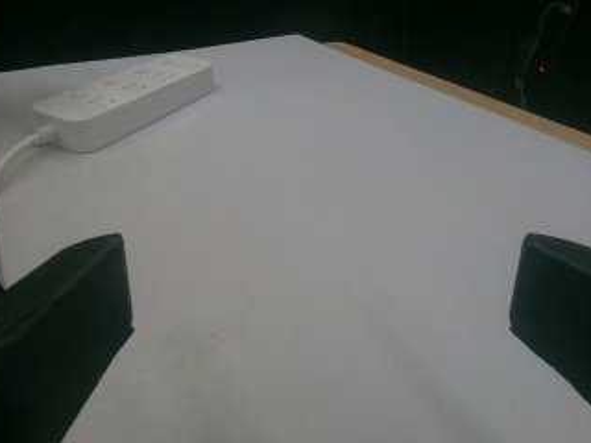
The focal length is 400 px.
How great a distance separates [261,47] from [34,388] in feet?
2.210

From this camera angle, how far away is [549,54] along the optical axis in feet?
6.083

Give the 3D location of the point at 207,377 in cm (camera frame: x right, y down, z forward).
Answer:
(-4.2, 7.4, 18.8)

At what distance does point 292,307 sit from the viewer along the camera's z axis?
0.745ft

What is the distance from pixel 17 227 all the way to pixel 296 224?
189 millimetres

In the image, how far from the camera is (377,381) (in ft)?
0.642

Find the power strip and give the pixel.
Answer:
(128, 95)

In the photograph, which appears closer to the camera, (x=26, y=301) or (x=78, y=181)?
(x=26, y=301)

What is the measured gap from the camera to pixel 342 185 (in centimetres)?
33.5

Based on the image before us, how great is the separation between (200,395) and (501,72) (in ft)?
7.547

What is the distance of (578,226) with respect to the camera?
0.316 m

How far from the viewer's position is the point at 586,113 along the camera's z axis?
1.692 metres

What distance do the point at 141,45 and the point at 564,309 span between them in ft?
2.634

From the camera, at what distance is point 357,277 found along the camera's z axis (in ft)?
0.822

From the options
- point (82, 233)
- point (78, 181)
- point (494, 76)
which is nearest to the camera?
point (82, 233)

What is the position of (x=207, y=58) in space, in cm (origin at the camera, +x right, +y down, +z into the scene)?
(-13.0, -24.2, 58.7)

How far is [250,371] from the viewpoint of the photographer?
0.633 ft

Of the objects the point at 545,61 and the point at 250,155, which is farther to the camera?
the point at 545,61
